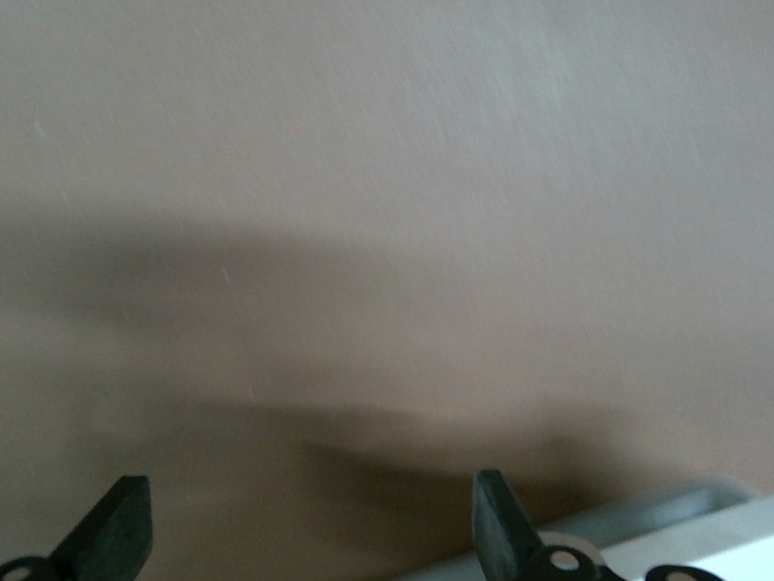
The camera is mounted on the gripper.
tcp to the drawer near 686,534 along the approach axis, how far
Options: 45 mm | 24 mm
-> 24 mm
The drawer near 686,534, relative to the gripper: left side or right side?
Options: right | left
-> right
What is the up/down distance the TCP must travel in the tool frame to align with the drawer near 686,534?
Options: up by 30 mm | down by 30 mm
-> down by 30 mm
